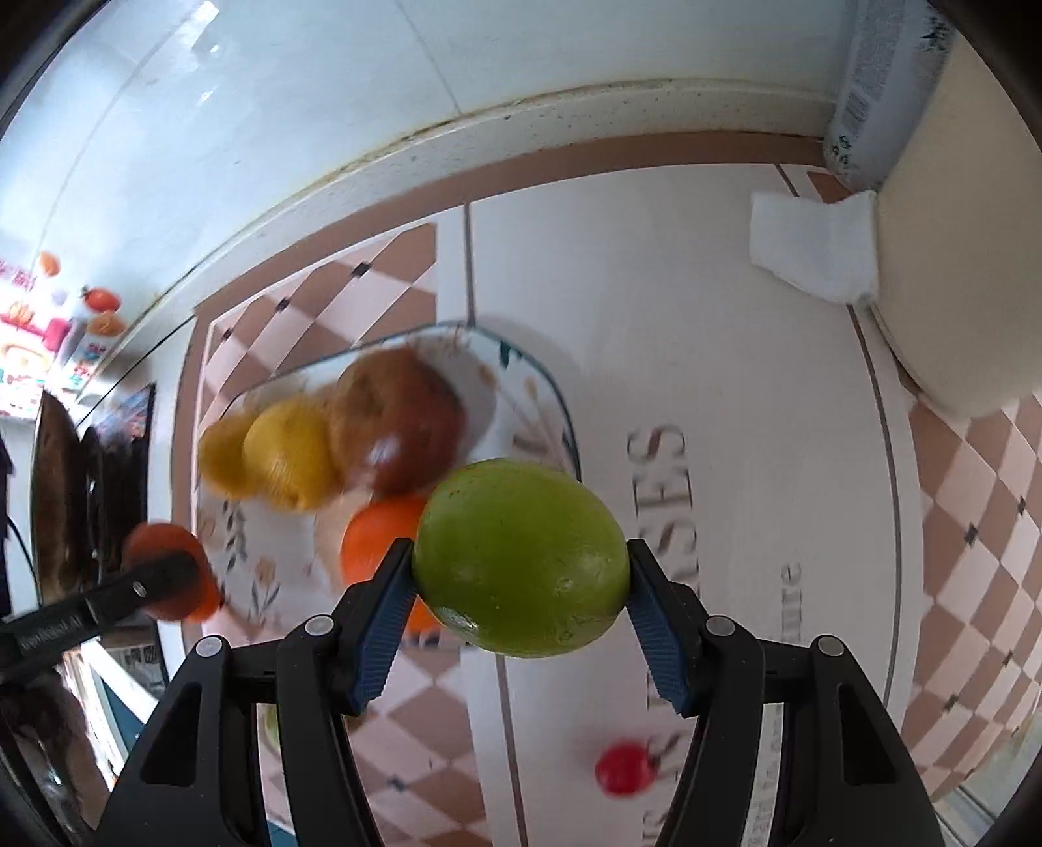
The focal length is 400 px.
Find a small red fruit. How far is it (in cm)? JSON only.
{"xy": [623, 768], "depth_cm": 14.0}
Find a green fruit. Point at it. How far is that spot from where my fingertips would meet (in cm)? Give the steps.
Where the fingertips would meet: pixel (521, 553), depth ≈ 12.9 cm
Green fruit: pixel (521, 556), depth ≈ 8.9 cm
Ahead = object depth − fingertip depth = 8.9 − 12.9 = -4.0 cm
Right of the fingertips ≈ 0.0 cm
Down from the fingertips ≈ -1.1 cm
Distance = √(ahead² + right² + down²) = √((-4.0)² + 0.0² + (-1.1)²) = 4.1 cm
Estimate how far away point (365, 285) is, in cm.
25.2
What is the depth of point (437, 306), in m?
0.232
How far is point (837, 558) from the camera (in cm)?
15.0
